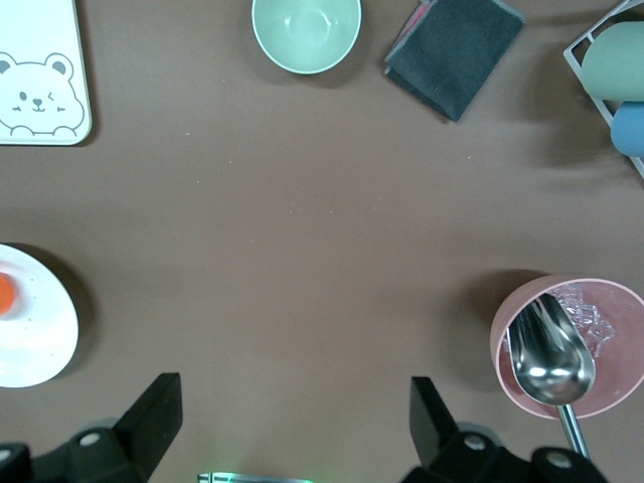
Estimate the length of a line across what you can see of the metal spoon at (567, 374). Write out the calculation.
Physical span ~ 9.1 cm
Endpoints: (532, 397), (592, 358)
Apparent span = sqrt((592 - 532)**2 + (397 - 358)**2) = 72 px
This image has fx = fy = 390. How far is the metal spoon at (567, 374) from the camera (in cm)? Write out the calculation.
Depth = focal length * physical span / apparent span = 390 * 9.1 / 72 = 49.3 cm
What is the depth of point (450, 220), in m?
0.541
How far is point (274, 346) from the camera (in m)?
0.594
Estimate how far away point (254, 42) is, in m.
0.484
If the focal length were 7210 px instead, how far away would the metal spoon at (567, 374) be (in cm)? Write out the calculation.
Depth = focal length * physical span / apparent span = 7210 * 9.1 / 72 = 911.3 cm
